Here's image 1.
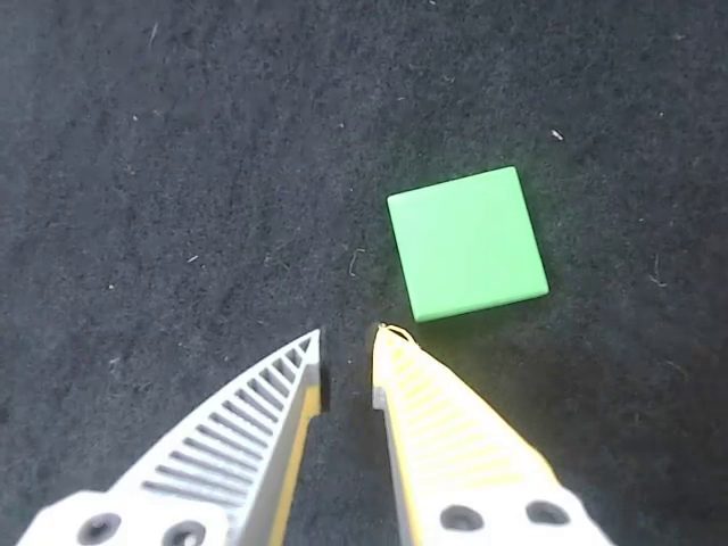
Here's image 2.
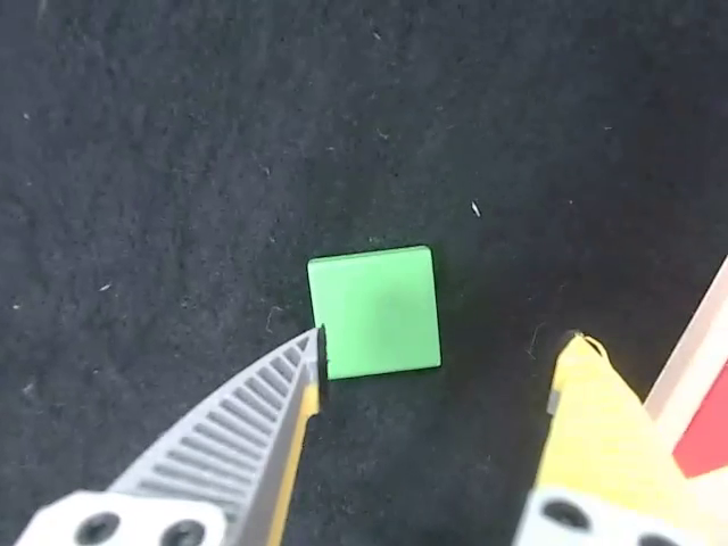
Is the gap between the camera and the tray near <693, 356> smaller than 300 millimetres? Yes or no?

Yes

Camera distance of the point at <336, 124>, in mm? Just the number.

147

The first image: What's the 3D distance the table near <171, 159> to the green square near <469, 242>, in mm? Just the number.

95

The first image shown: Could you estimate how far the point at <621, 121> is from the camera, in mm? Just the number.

144

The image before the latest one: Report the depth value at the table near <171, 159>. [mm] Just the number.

162

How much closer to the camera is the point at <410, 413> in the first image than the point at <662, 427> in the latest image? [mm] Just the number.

56

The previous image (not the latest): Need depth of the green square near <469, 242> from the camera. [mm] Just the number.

135

